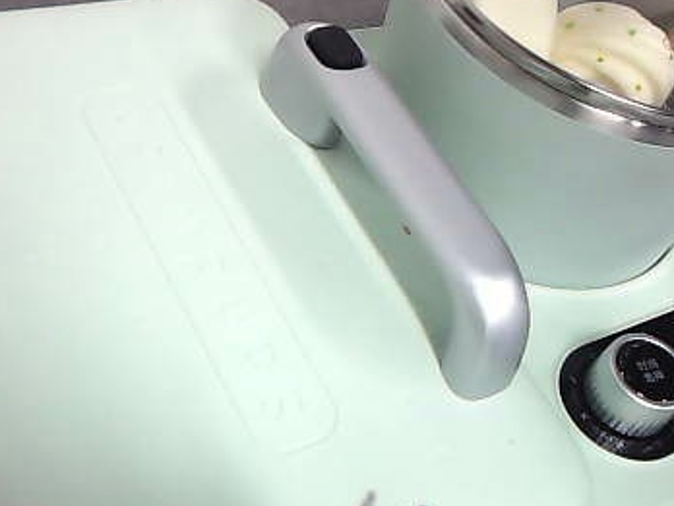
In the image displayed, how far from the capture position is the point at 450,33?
0.304 meters

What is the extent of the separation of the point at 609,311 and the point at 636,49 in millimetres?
103

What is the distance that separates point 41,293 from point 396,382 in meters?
0.106

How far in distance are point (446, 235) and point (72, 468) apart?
0.396 feet

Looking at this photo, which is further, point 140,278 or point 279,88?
point 279,88

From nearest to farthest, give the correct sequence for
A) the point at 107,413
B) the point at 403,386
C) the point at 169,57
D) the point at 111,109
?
the point at 107,413 < the point at 403,386 < the point at 111,109 < the point at 169,57

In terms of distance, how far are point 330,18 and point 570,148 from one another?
0.264 metres

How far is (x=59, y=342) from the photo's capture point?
0.249 meters

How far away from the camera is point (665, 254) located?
0.376 meters

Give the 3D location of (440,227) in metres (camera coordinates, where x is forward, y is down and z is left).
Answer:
(0.259, -0.007, -0.031)

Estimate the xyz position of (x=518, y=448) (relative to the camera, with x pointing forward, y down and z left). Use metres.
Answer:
(0.257, 0.059, -0.054)

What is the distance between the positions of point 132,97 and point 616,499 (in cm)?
21.7

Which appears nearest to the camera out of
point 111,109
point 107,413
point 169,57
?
point 107,413

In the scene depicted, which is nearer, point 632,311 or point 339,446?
point 339,446

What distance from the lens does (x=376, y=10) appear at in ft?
1.774

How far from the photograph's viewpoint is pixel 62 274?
264 millimetres

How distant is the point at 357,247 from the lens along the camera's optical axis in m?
0.294

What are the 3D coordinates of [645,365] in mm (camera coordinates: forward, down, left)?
(309, 40, -111)

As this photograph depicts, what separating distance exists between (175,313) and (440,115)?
12.3cm

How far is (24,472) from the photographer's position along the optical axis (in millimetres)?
224

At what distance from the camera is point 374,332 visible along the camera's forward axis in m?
0.273

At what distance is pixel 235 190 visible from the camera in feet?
0.980

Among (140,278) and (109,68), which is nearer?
(140,278)
